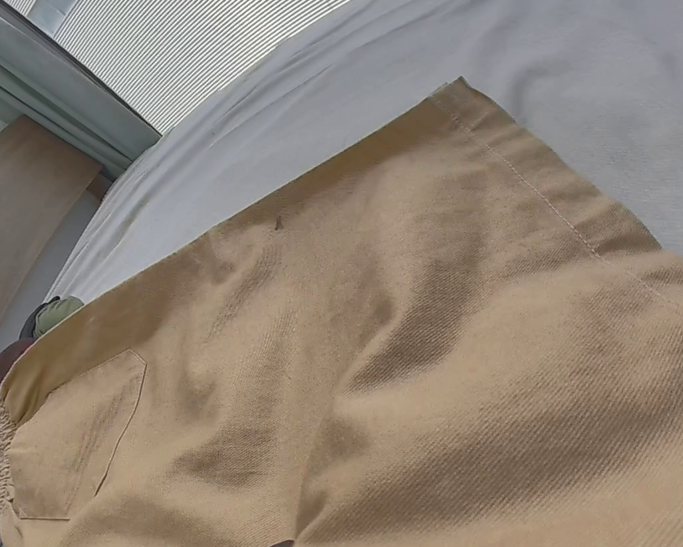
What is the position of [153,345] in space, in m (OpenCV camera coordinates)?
(-0.106, 0.037, 0.176)

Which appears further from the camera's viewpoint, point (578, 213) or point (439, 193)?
point (439, 193)

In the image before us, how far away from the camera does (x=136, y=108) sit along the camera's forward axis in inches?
44.53

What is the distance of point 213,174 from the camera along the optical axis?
1.307 feet

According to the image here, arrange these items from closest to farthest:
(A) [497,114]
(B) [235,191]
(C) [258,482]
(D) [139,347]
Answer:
(C) [258,482]
(A) [497,114]
(D) [139,347]
(B) [235,191]

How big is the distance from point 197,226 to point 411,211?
25.5 centimetres

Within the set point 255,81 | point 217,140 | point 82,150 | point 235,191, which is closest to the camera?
point 235,191

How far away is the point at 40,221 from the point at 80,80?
503 millimetres

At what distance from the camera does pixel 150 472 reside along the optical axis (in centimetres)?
11.4

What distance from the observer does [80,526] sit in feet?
0.340

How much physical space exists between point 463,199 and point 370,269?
0.045m

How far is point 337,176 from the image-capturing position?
0.577 feet

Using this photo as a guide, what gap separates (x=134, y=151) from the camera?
1.160 metres

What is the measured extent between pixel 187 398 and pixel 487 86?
247 mm

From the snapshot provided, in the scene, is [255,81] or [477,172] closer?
[477,172]

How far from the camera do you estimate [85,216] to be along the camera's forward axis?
1.049 metres

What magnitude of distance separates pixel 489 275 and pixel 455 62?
223 mm

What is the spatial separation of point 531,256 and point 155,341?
0.604 ft

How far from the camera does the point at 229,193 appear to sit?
326 mm

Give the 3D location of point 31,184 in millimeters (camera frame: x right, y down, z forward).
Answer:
(-1009, -369, 909)

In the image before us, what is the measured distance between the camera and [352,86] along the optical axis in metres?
0.333

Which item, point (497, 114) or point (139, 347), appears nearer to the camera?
point (497, 114)

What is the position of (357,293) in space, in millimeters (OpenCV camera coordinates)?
(6, 7, 126)
